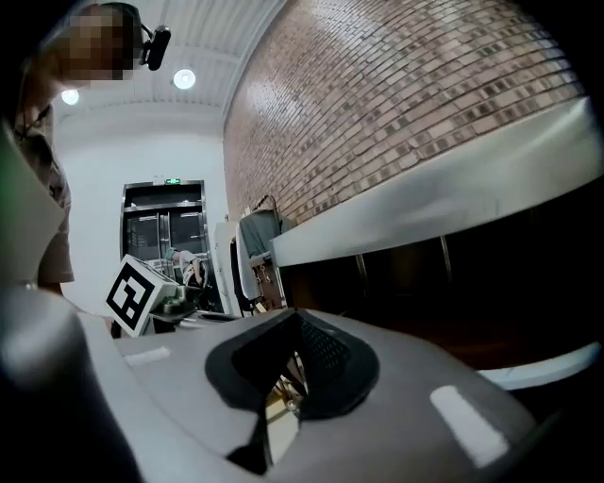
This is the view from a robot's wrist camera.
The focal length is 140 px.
How far into the scene is the spot at pixel (170, 236), counting from the camera? Answer: 2.48 meters.
Work out whether the spot at pixel (175, 195) or the spot at pixel (221, 263) is the more distant one. Answer: The spot at pixel (175, 195).
How distant is the spot at pixel (283, 292) from the spot at pixel (419, 190)? Answer: 0.36 meters.
How far back from the lens is the spot at pixel (222, 288)? Answer: 2.49 meters.
distance from camera to the spot at pixel (170, 223)? Answer: 2.53 meters.
